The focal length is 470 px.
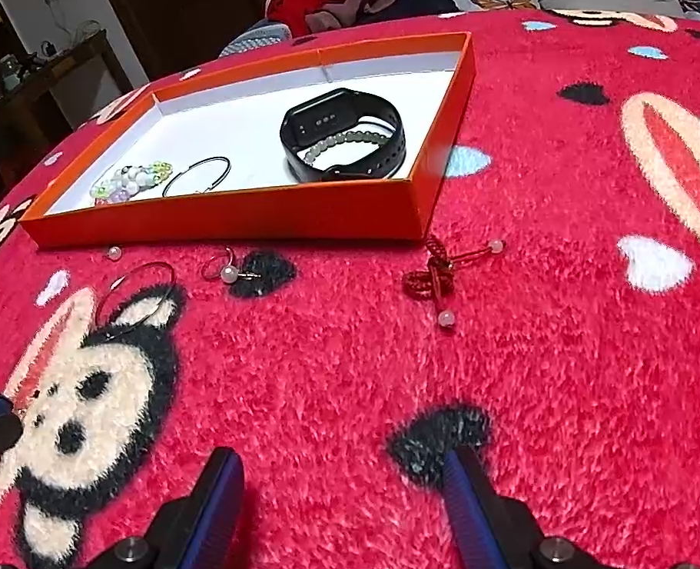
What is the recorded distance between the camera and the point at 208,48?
228.5 centimetres

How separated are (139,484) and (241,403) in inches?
1.86

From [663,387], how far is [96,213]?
284 millimetres

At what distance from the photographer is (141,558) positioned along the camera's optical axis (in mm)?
67

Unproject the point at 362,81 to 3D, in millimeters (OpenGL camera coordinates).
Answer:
(9, 152, -329)

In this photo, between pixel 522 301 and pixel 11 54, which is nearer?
pixel 522 301

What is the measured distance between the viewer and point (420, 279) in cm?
17.6

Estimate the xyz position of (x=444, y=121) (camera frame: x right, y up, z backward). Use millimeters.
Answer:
(45, 78, -213)

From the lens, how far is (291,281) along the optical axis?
0.20 meters

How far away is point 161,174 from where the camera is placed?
0.31m

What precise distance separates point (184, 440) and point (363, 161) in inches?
5.47

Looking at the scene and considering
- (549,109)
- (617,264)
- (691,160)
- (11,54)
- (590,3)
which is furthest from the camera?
(11,54)

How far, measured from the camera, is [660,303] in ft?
0.45

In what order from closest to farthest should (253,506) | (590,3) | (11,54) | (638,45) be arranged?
(253,506) → (638,45) → (590,3) → (11,54)

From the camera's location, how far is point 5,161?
7.301ft

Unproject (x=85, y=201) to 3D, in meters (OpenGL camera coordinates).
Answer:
(-0.215, 0.073, -0.340)

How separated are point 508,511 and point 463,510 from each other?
12mm

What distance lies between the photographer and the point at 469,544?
0.288ft

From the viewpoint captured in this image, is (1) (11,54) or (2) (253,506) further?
(1) (11,54)

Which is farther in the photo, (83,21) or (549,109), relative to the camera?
(83,21)

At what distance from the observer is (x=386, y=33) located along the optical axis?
42.7cm

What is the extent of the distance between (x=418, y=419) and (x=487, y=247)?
7.8 centimetres
